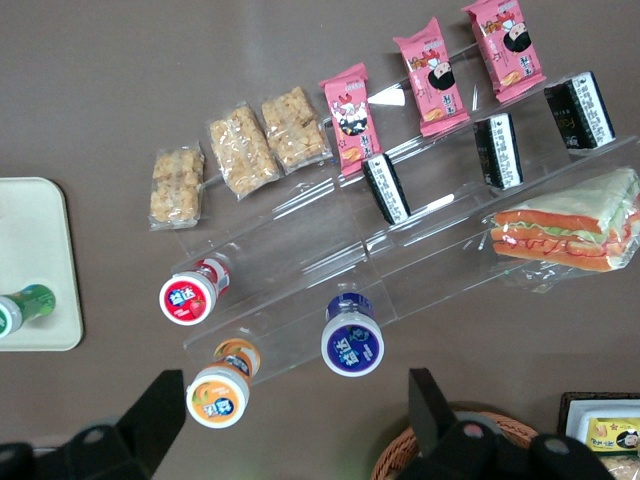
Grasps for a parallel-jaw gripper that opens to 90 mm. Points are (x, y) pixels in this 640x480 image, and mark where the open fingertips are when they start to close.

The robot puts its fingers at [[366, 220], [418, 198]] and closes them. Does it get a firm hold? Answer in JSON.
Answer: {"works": true}

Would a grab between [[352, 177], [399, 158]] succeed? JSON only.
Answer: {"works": true}

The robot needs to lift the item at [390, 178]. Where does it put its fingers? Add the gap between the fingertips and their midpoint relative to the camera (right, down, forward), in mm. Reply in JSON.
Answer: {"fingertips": [[363, 198], [405, 179]], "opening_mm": 51, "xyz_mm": [66, -57, 426]}

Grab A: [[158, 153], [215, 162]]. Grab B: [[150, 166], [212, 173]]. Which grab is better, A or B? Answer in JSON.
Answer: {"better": "B", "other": "off_balance"}

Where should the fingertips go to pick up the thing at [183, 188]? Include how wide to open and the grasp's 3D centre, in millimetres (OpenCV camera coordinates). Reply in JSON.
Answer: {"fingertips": [[149, 187], [209, 188]], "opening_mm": 84, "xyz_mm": [-197, -72, 522]}

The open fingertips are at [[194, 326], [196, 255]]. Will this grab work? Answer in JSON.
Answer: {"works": true}

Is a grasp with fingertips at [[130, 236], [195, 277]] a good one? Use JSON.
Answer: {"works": false, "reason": "finger_hits_object"}

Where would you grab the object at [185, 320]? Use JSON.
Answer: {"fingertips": [[173, 265], [219, 316]]}

